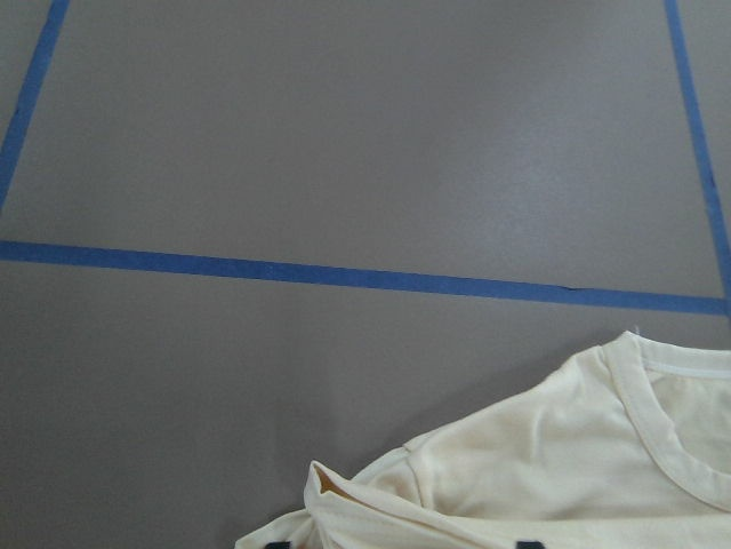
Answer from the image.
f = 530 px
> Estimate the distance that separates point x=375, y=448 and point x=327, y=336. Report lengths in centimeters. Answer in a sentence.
Point x=375, y=448 and point x=327, y=336 sit about 5.8 centimeters from each other.
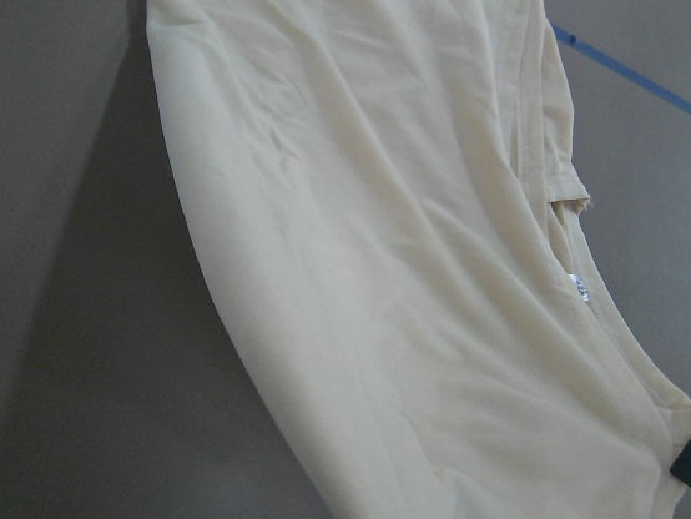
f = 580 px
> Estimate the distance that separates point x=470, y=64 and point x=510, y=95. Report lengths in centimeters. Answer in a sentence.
Point x=470, y=64 and point x=510, y=95 sit about 4.0 centimeters from each other.
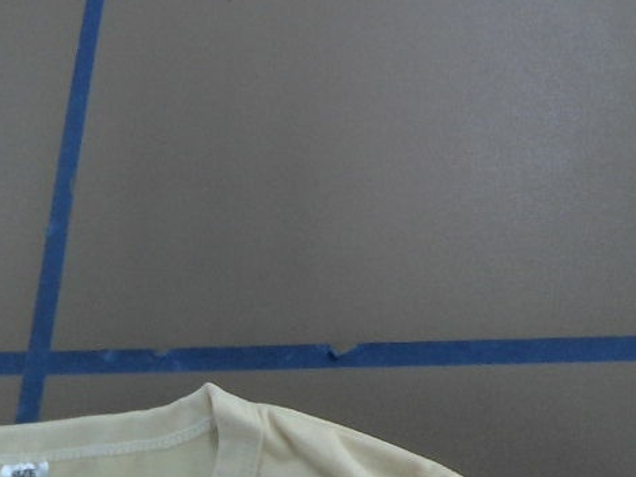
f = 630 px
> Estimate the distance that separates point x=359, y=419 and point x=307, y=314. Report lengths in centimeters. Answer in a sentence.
Point x=359, y=419 and point x=307, y=314 sit about 4.8 centimeters from each other.
